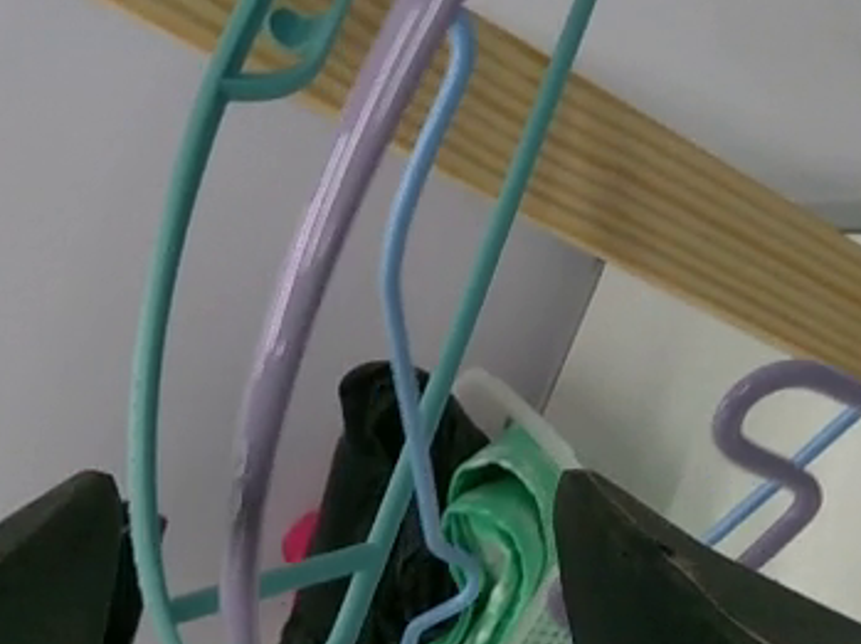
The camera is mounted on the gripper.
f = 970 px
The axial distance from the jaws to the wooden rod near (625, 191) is one hundred sixty-two millimetres.
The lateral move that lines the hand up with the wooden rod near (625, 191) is ninety-one millimetres to the right.
